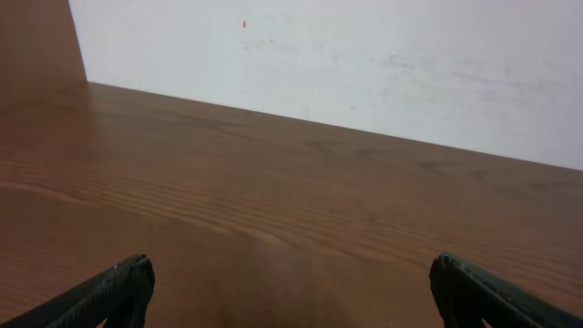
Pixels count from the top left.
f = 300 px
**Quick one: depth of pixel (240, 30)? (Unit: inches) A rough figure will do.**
22

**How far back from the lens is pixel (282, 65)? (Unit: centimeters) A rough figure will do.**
57

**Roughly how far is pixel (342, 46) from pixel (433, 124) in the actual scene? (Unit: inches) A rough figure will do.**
9

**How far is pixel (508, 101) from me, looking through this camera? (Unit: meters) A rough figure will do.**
0.55

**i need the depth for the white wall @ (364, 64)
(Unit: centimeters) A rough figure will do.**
55

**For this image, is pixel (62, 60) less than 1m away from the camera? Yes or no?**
Yes.

